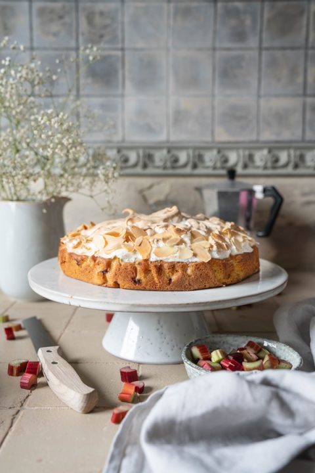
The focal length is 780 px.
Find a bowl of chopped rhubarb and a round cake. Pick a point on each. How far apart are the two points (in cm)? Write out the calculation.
Bowl of chopped rhubarb: at (237, 355), depth ≈ 89.9 cm
Round cake: at (159, 251), depth ≈ 93.2 cm
Difference in the image plane ≈ 14.9 cm
Depth difference = 93.2 - 89.9 = 3.3 cm
Straight-line distance = √(difference in the image plane² + depth difference²) = √(14.9² + 3.3²) = 15.3 cm
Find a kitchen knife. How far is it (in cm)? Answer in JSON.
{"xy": [60, 370], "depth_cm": 88.7}
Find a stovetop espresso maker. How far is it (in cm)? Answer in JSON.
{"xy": [239, 202], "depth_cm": 128.6}
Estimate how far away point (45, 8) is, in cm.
142.1
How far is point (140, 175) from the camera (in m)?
1.48
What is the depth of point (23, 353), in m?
1.01
